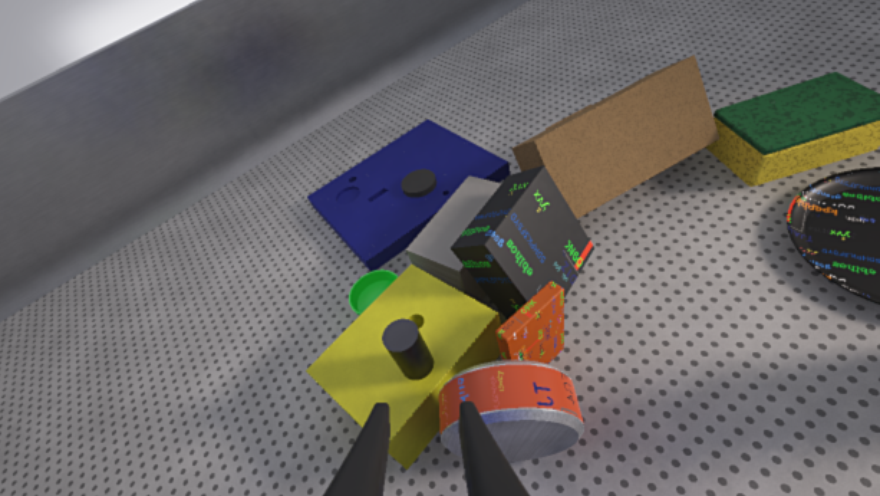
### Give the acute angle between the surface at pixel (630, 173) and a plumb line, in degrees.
approx. 35 deg

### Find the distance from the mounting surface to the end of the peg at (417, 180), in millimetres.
approx. 7 millimeters

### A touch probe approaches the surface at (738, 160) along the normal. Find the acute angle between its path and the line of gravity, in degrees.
approx. 90 deg

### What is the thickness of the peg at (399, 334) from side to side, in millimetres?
approx. 23 millimeters

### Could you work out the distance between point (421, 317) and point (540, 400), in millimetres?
approx. 118 millimeters

